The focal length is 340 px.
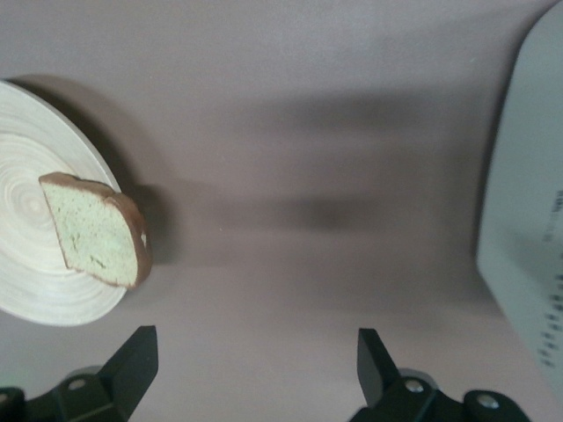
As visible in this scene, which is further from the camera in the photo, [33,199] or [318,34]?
[33,199]

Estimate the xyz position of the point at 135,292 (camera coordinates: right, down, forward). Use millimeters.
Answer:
(-192, 104, 441)

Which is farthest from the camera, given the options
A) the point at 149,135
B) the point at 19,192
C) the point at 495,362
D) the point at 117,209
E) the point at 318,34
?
the point at 19,192

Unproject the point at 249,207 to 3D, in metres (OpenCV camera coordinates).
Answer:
(-0.036, -0.005, 0.360)

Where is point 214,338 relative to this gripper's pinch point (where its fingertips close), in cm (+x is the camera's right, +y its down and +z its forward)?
(-8.0, 10.5, 28.1)

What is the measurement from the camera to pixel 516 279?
23.7 centimetres

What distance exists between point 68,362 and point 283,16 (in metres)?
0.581

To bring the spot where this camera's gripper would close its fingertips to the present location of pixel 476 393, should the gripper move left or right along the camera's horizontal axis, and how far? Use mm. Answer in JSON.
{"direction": "right", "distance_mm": 68}

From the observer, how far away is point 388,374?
0.374 feet

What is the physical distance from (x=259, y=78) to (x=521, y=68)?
20.5 cm

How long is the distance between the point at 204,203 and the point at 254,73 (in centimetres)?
14.5

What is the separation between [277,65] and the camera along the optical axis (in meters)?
0.300

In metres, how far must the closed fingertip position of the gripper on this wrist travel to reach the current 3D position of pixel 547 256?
0.173

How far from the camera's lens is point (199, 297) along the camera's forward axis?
1.387 feet

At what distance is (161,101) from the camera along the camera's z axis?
0.334 meters

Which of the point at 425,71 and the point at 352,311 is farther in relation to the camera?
the point at 352,311

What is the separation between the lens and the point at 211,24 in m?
0.297

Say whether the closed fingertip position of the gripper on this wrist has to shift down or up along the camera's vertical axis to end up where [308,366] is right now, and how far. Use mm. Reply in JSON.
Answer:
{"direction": "down", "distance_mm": 136}

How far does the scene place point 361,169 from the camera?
0.321m

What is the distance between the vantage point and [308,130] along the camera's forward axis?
31.6 centimetres

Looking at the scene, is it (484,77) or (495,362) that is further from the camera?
(495,362)

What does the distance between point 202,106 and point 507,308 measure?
31.1cm

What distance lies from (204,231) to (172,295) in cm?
10.9

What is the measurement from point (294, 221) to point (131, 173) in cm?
18.7

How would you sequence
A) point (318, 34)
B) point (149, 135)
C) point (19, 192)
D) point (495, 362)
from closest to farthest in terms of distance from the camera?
point (318, 34)
point (149, 135)
point (495, 362)
point (19, 192)

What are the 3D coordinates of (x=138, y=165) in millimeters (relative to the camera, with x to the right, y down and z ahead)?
(-157, -51, 368)

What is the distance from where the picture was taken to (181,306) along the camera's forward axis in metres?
0.435
